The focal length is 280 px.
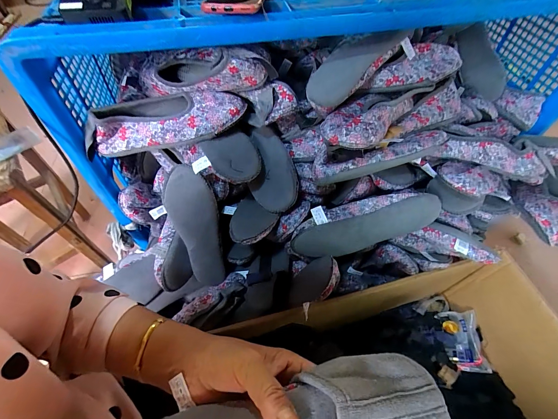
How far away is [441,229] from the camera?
0.490 metres

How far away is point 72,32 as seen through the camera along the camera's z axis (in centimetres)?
34.0

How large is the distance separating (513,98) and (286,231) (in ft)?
2.279

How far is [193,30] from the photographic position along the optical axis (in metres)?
0.354

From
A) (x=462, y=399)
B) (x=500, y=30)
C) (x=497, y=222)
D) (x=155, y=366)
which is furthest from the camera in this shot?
(x=497, y=222)

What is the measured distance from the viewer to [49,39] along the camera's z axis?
1.069 feet

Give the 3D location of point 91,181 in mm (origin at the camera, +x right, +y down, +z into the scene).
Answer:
(-335, -50, 494)

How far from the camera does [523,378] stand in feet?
2.031

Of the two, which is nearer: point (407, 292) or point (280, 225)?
point (280, 225)

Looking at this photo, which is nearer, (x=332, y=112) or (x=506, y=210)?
(x=332, y=112)

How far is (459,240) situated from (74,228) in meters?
0.790

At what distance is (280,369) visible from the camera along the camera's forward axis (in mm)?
233

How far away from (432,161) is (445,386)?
1.843 feet

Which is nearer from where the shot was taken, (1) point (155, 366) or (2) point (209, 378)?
(2) point (209, 378)

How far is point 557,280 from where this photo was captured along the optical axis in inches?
34.55

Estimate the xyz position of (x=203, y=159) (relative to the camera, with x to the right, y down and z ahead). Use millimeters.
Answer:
(-123, -81, 455)

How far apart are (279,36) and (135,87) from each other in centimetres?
36.4

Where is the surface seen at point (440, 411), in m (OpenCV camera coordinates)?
(0.102, 0.127, 0.175)

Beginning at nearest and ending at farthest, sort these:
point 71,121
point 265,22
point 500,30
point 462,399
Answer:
1. point 265,22
2. point 71,121
3. point 462,399
4. point 500,30

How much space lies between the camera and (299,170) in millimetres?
519

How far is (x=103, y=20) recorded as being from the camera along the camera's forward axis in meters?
0.346

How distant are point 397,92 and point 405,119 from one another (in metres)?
0.050

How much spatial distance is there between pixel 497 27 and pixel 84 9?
3.033 ft
